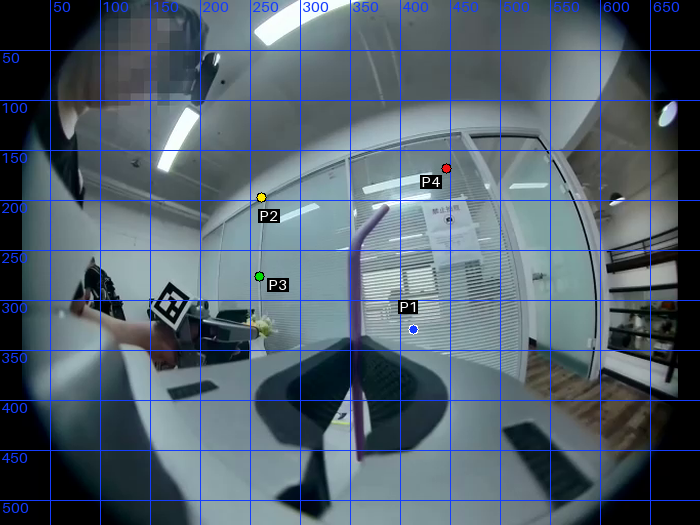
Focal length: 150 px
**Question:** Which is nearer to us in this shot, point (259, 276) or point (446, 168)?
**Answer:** point (446, 168)

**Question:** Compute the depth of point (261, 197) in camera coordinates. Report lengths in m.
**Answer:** 1.74m

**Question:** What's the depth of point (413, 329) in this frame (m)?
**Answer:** 0.94m

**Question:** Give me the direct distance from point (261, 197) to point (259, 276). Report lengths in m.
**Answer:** 1.03m

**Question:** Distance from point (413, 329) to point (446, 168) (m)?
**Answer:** 1.23m

